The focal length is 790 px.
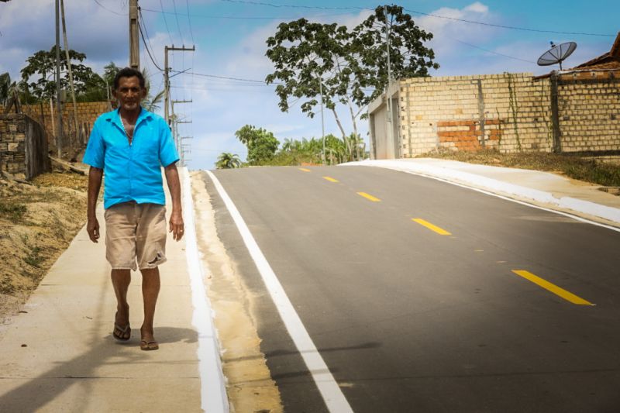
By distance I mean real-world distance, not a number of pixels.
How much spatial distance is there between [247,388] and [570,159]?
99.8 ft

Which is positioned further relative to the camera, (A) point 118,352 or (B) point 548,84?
(B) point 548,84

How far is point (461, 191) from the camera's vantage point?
61.5ft

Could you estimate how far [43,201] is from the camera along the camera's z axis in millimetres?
15297

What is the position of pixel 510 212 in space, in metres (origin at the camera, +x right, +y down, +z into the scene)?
(3.86, 0.12, 15.25)

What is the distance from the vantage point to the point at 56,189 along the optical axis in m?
17.7

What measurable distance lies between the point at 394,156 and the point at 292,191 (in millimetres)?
22848

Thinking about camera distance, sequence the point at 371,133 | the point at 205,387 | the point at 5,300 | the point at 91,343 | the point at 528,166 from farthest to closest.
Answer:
the point at 371,133 → the point at 528,166 → the point at 5,300 → the point at 91,343 → the point at 205,387

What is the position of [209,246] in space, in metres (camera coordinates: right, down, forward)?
(-1.55, 0.62, 12.24)

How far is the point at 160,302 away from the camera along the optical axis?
8.14 m

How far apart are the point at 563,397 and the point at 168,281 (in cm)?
513

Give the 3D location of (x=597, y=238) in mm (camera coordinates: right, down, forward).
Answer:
(4487, 496, 12359)

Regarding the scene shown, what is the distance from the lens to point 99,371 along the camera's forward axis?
5.68 meters

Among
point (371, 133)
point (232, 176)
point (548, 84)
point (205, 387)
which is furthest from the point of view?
point (371, 133)

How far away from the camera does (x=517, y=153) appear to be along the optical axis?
3750cm

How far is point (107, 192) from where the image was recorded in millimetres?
6160

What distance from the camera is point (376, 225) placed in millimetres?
13805

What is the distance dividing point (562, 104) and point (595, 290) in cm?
3176

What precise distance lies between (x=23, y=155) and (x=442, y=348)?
13.9 m

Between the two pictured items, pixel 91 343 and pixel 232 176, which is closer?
pixel 91 343

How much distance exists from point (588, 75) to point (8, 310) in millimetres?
35592

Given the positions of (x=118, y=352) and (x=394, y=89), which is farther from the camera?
(x=394, y=89)

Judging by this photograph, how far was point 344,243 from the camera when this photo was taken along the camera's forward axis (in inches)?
478
